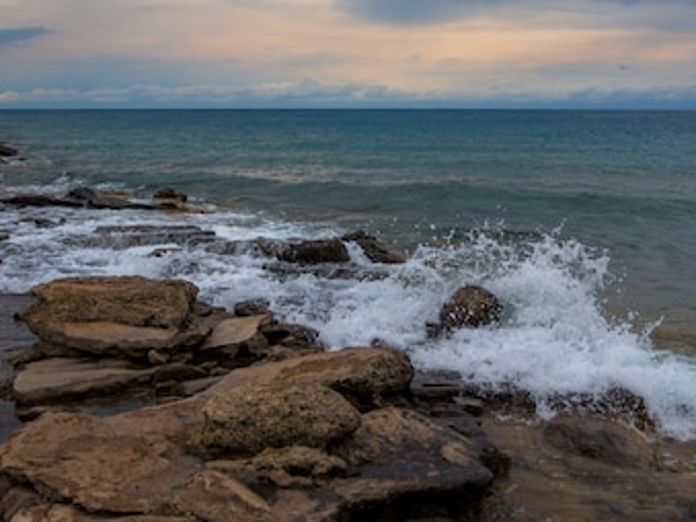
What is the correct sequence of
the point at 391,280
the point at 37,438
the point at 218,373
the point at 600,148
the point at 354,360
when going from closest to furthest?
the point at 37,438 < the point at 354,360 < the point at 218,373 < the point at 391,280 < the point at 600,148

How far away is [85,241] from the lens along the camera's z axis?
18457 mm

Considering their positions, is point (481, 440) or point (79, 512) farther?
point (481, 440)

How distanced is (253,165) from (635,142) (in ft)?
121

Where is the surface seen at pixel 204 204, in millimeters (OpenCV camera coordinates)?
(-4900, -1916, 27733)

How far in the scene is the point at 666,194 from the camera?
29095 millimetres

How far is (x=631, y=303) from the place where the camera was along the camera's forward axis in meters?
13.1

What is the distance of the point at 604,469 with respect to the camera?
680cm

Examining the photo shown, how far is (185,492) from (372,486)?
1315 mm

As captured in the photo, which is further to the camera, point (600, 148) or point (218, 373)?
point (600, 148)

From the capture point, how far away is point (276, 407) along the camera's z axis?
6.11m

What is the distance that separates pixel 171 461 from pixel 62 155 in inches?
2079

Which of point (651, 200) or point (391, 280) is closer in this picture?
point (391, 280)

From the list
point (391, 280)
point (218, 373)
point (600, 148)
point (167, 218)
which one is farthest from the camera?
point (600, 148)

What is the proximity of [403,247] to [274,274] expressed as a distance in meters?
5.11

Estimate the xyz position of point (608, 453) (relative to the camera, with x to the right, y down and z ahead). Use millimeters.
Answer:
(2413, 1778, 7034)

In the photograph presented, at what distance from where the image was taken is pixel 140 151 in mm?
59791

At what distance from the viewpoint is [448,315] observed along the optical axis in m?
11.1

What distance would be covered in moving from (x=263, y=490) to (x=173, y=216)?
18651 mm

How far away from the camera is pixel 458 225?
22893 mm

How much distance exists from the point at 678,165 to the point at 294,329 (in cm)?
3716

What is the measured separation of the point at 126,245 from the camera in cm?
1799

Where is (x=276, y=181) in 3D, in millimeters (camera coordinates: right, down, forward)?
(-3113, -3454, 35281)
